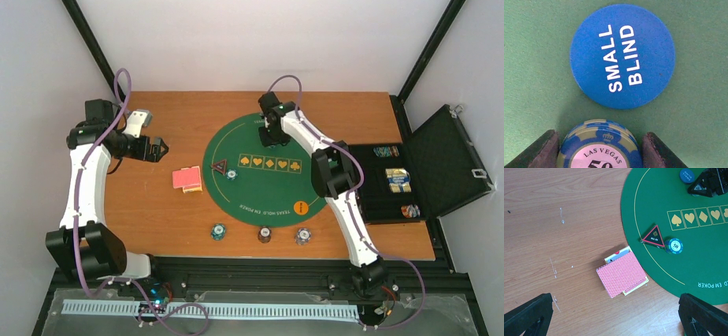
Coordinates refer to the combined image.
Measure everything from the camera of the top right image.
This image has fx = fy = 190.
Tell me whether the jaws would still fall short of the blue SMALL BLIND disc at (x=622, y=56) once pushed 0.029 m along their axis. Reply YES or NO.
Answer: NO
